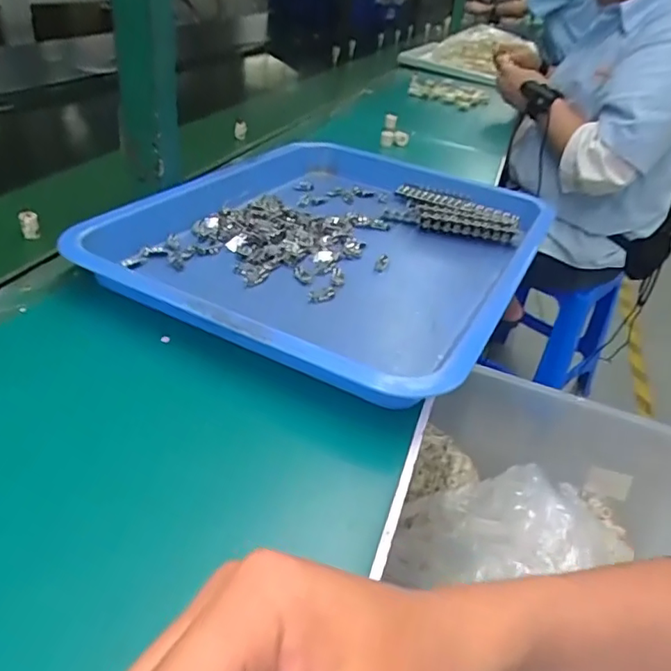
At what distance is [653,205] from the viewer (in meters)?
1.097

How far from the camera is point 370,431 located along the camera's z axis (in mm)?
374

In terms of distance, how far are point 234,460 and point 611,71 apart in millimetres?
1009

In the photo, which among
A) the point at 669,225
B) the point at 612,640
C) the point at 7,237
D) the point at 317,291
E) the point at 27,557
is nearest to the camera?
the point at 612,640

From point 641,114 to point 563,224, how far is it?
0.270 meters

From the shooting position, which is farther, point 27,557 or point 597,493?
point 597,493

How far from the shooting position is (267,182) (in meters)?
0.673

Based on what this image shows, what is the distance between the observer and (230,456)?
0.374 m

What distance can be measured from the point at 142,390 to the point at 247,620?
0.258 meters

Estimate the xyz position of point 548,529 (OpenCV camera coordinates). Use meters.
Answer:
(0.308, 0.281, 0.800)

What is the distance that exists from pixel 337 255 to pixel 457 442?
2.125ft

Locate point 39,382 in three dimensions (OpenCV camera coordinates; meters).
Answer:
(-0.200, 0.032, 0.375)

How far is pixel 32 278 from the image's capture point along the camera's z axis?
461 millimetres

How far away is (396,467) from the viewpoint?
1.211ft

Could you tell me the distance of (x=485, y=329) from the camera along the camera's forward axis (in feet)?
1.335

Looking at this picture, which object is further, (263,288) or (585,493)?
(585,493)

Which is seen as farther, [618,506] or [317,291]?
[618,506]

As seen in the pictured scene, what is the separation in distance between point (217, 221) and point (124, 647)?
1.261 feet

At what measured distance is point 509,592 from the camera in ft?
0.746

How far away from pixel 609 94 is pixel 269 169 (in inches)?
26.72

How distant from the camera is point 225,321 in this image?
37.5cm

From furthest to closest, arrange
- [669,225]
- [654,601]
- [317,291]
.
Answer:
[669,225] → [317,291] → [654,601]

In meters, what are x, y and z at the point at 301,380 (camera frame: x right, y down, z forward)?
(-0.023, 0.031, 0.378)
